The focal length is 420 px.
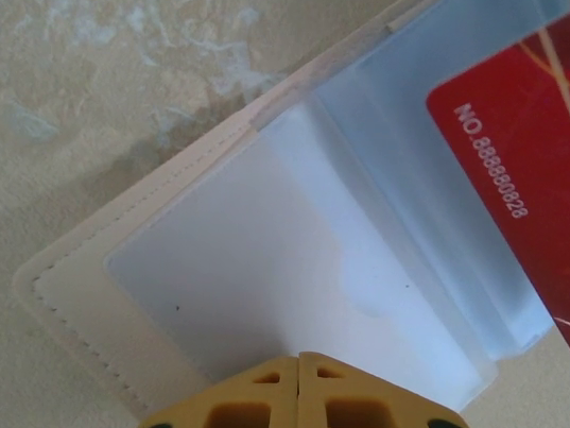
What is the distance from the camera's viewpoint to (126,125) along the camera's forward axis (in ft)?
0.312

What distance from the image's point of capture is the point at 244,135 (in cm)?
10.1

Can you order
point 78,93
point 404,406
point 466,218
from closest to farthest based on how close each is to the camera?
1. point 404,406
2. point 78,93
3. point 466,218

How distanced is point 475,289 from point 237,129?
83 mm

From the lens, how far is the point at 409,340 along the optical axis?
0.117 metres

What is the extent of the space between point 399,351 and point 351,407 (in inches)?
1.95

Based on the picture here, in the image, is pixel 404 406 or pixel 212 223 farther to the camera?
pixel 212 223

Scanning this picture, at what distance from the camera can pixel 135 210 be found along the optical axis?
0.098m

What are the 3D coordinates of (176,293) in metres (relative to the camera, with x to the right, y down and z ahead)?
(-0.026, 0.019, 0.101)

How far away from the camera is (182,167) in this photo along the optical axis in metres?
0.099

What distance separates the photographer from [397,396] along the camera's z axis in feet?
0.230

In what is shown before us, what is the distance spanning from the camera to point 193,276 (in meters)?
0.101

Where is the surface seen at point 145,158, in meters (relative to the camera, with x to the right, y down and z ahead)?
(-0.032, -0.013, 0.097)

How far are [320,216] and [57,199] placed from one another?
0.202 feet

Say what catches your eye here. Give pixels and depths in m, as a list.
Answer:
- card holder [276, 256]: 0.105 m

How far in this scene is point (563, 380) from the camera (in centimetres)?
13.9

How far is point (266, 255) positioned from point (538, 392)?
0.109m

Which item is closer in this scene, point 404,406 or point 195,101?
point 404,406
